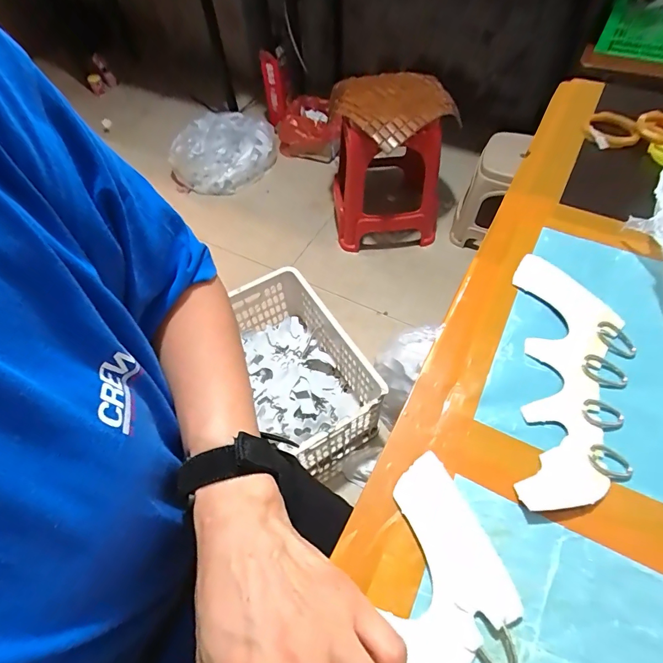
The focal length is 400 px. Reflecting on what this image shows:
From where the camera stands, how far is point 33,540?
0.165m

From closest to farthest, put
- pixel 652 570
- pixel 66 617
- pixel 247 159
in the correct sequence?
pixel 66 617
pixel 652 570
pixel 247 159

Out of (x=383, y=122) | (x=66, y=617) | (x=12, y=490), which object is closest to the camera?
(x=12, y=490)

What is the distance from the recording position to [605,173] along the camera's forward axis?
0.487 meters

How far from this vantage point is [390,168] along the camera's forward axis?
58.98 inches

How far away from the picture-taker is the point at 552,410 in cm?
28.8

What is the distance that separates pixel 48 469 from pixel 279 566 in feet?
0.402

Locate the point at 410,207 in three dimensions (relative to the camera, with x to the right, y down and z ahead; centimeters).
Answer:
(29.5, -46.4, 149.2)

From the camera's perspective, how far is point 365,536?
0.250 metres

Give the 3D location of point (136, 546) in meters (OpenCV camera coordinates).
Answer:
(-0.104, 0.115, 0.213)

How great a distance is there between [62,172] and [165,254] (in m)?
0.094

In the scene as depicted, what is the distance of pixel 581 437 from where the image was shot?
0.913 feet

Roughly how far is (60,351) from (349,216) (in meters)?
1.178

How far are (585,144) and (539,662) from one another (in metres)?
0.505

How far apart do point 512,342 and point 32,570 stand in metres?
0.322

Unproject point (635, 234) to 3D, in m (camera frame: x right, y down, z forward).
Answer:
(0.282, -0.090, 0.372)

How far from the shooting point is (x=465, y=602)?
224 millimetres

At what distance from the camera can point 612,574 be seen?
234 millimetres

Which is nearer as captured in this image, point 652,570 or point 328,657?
point 328,657

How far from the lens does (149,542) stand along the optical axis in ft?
0.734

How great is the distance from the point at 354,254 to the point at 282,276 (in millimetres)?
432

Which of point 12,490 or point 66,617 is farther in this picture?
point 66,617

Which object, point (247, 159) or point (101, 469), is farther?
point (247, 159)
